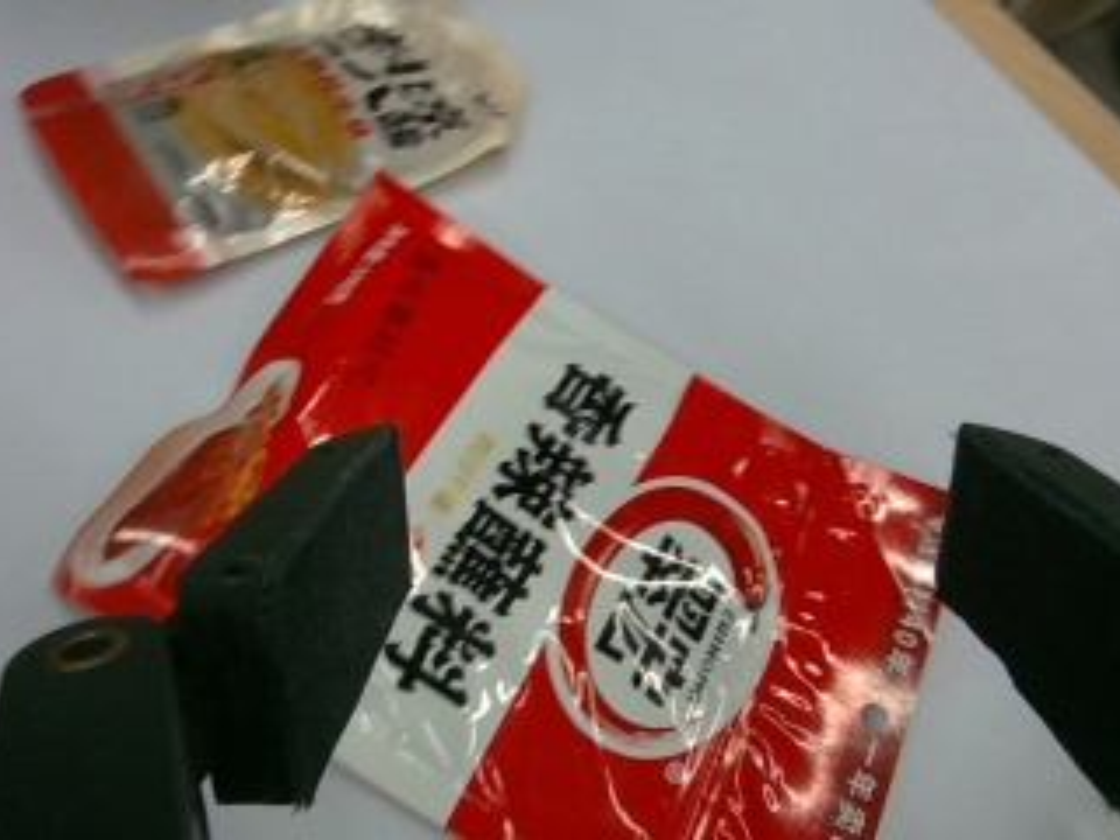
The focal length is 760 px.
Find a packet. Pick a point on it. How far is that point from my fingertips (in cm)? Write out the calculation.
Where the fingertips would meet: at (671, 463), depth ~ 11.2 cm
Packet: at (218, 138), depth ~ 24.3 cm
Forward = object depth - fingertip depth = 24.3 - 11.2 = 13.1 cm
Right of the fingertips ~ -13.5 cm
Down from the fingertips ~ -9.7 cm
Distance = sqrt(forward**2 + right**2 + down**2) = sqrt(13.1**2 + (-13.5)**2 + (-9.7)**2) = 21.2 cm
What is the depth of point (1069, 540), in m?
0.078
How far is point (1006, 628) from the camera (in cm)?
8.8
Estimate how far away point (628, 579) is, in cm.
22.5
